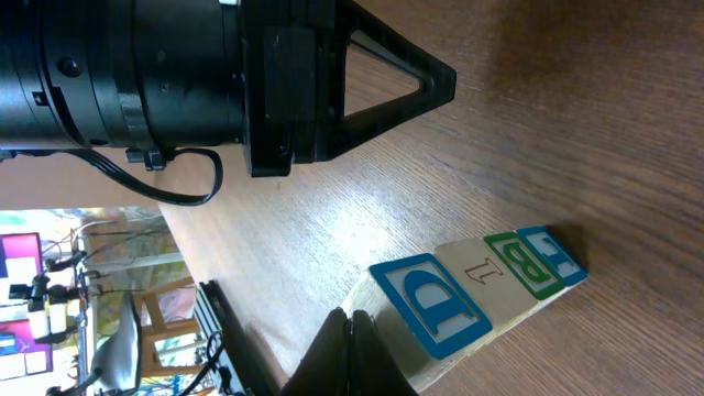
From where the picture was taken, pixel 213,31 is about 12 cm away.
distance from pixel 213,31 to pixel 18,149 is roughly 8 cm
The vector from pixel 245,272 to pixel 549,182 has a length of 35 cm.
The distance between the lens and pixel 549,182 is 17 cm.
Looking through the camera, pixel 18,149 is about 12 cm away.
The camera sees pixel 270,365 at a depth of 39 cm.
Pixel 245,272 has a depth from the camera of 43 cm.
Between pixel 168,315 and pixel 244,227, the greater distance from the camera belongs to pixel 168,315.
